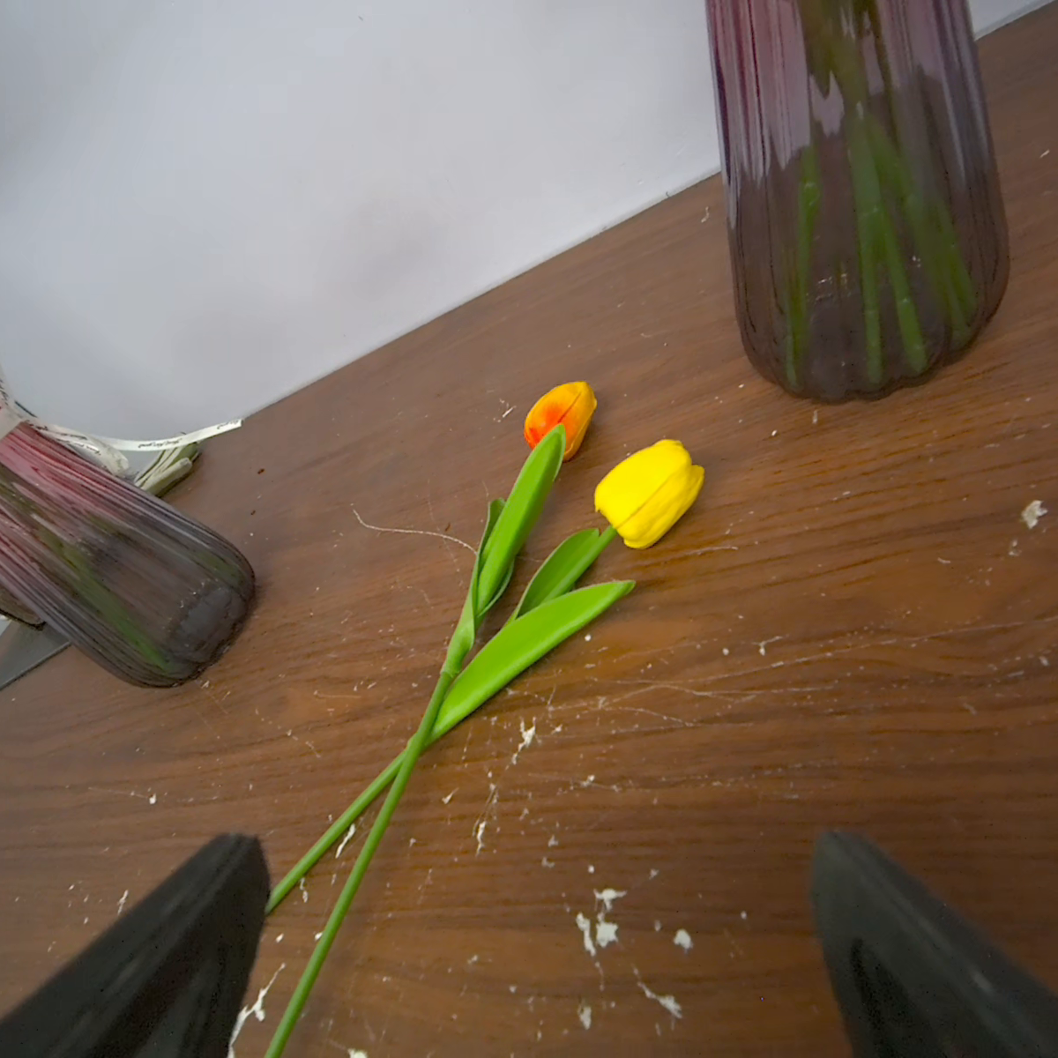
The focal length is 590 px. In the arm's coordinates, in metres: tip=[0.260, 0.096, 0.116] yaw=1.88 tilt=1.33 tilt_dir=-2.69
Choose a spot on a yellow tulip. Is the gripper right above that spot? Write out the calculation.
Yellow tulip: pixel (649, 490)
Going straight down, the gripper lands at: (715, 1011)
Error right in the image ≈ 0.022 m (measured in the arm's xy plane; from this camera angle, the point appears left of the landing spot)
Error up in the image ≈ 0.156 m
Image right, in the arm's axes = (cos(yaw), sin(yaw)) = (cos(1.88), sin(1.88)) = (-0.304, 0.953)
Image up, in the arm's axes = (-sin(yaw), cos(yaw)) = (-0.953, -0.304)
Move = error right · image right + error up · image up = 0.022 · (-0.304, 0.953) + 0.156 · (-0.953, -0.304) = (-0.155, -0.026) m
Target = tip + move = (0.260, 0.096) + (-0.155, -0.026) = (0.105, 0.070) m
Distance to move = √((-0.155)² + (-0.026)²) = 0.157 m
Lined up (within 0.02 m)? 0.157 ≥ 0.02, so no
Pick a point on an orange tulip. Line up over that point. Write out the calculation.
Orange tulip: pixel (561, 415)
Going straight down, the gripper lands at: (715, 1011)
Error right in the image ≈ -0.014 m
Error up in the image ≈ 0.243 m
Image right, in the arm's axes = (cos(yaw), sin(yaw)) = (cos(1.88), sin(1.88)) = (-0.304, 0.953)
Image up, in the arm's axes = (-sin(yaw), cos(yaw)) = (-0.953, -0.304)
Move = error right · image right + error up · image up = -0.014 · (-0.304, 0.953) + 0.243 · (-0.953, -0.304) = (-0.227, -0.087) m
Target = tip + move = (0.260, 0.096) + (-0.227, -0.087) = (0.033, 0.009) m
Distance to move = √((-0.227)² + (-0.087)²) = 0.243 m
Lined up to begin with (within 0.02 m)? 0.243 ≥ 0.02, so no
